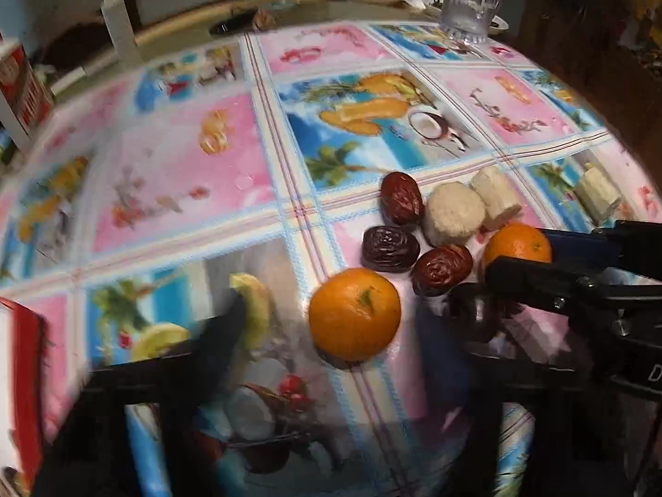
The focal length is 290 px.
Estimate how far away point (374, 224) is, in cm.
14.7
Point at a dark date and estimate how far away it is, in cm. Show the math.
Pixel: (389, 247)
Edge pixels: (361, 247), (419, 251)
Size in the image = √((419 - 361)² + (251 - 247)²) = 58 px
Actual size ≈ 2.7 cm
Depth = focal length · actual size / size in the image = 290 · 2.7 / 58 = 13.5 cm
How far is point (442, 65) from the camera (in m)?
0.260
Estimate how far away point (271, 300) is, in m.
0.124
